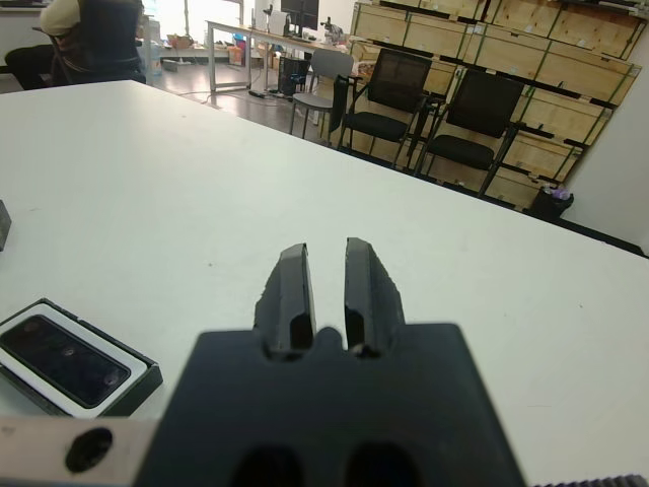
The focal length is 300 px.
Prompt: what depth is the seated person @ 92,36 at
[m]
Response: approx. 1.42 meters

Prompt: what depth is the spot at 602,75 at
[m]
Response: approx. 1.90 meters

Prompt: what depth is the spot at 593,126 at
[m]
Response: approx. 2.02 meters

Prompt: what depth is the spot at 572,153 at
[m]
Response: approx. 2.14 meters

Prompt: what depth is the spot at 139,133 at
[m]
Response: approx. 0.54 meters

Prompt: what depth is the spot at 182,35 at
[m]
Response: approx. 3.31 meters

